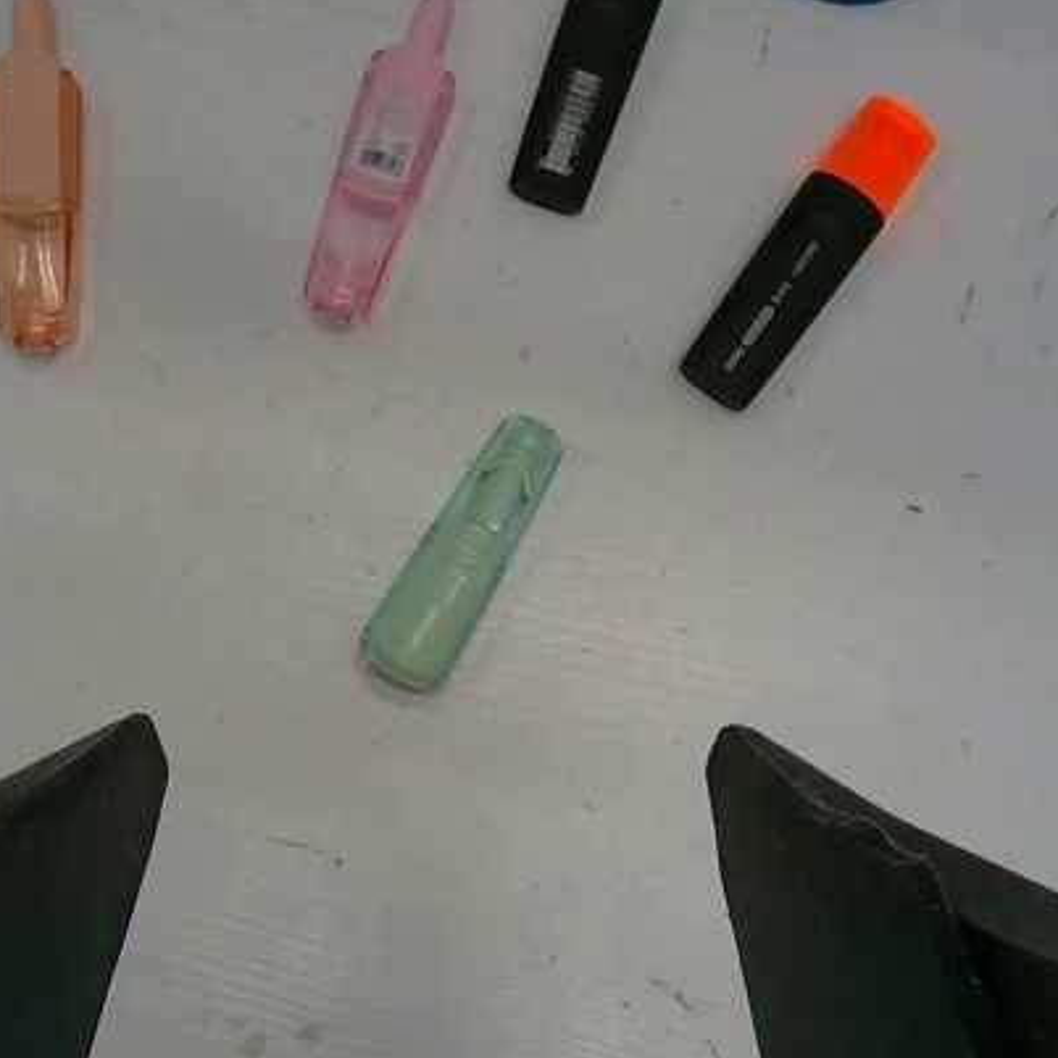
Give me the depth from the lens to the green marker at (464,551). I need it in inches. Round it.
About 11 in
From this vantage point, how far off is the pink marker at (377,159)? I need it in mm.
About 299 mm
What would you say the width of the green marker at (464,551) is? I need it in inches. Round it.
About 1 in
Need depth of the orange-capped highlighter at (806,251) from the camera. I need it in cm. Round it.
About 30 cm
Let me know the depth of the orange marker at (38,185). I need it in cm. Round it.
About 29 cm
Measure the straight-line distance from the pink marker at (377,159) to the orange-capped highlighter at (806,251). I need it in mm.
About 129 mm
